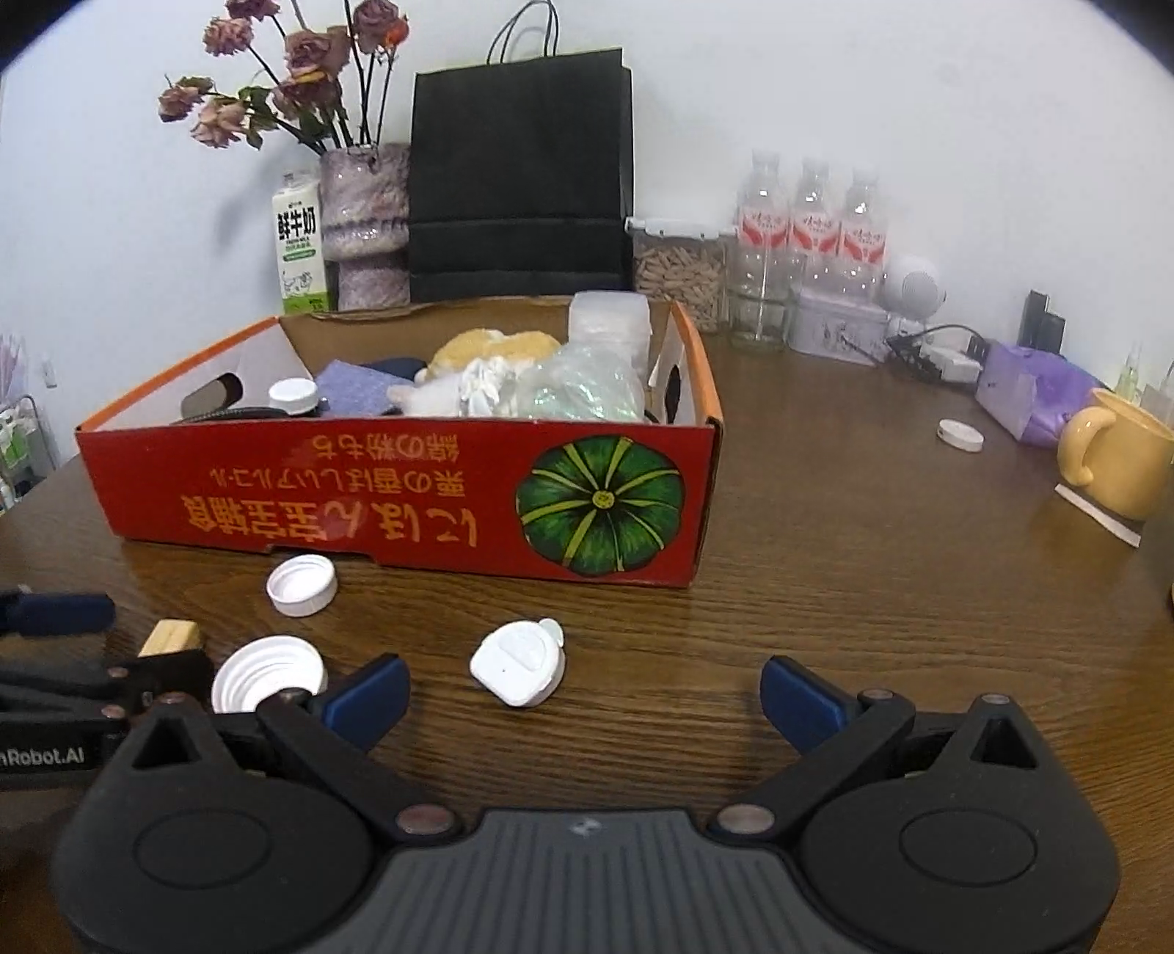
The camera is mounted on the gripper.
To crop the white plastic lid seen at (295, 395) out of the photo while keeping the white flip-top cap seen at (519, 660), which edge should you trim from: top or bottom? top
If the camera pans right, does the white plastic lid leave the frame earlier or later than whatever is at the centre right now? earlier
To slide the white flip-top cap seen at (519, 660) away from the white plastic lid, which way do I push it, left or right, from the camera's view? right
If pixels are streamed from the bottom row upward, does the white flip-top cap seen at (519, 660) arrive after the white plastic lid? no
